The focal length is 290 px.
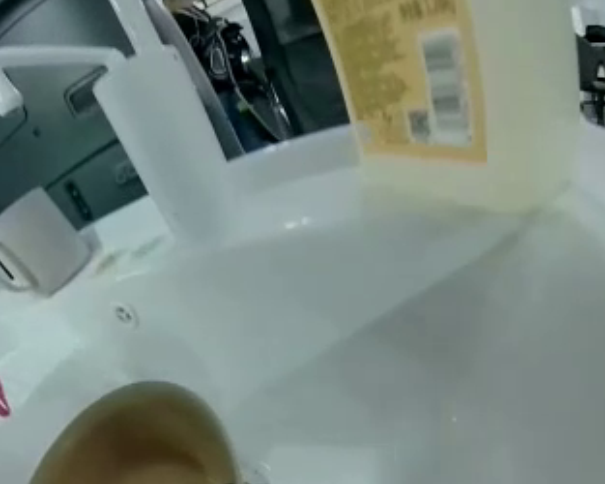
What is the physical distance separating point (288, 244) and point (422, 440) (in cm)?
13.7

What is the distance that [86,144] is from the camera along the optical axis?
46.8cm

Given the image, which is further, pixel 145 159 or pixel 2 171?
pixel 2 171

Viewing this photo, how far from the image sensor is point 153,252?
0.212 meters

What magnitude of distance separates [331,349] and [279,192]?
0.105 metres

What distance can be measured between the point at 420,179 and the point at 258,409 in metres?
0.178

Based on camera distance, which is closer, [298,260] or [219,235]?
[298,260]

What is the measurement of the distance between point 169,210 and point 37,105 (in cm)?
52.3

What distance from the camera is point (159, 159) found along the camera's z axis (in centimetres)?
16.5

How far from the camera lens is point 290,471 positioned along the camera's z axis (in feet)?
0.538

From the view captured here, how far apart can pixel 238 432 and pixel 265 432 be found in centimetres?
2.6

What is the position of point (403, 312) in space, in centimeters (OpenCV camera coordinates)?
(5.0, 3.2, 14.2)

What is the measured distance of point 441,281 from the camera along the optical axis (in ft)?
0.418

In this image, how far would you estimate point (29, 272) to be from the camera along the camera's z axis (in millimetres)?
219

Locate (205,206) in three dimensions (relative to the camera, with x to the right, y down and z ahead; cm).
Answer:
(-5.8, -2.4, 17.8)

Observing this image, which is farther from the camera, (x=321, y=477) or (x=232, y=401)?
(x=232, y=401)

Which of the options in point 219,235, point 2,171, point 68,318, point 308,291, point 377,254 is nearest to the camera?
point 377,254

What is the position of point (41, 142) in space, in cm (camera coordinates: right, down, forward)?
(-47.1, -23.0, 44.5)

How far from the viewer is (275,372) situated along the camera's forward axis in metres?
0.177

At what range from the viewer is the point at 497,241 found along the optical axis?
0.351ft

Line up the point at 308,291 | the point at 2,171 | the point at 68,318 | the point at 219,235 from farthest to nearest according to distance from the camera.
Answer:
the point at 2,171 → the point at 68,318 → the point at 219,235 → the point at 308,291

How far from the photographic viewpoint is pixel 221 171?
185mm

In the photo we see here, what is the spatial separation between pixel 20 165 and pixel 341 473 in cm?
73.7
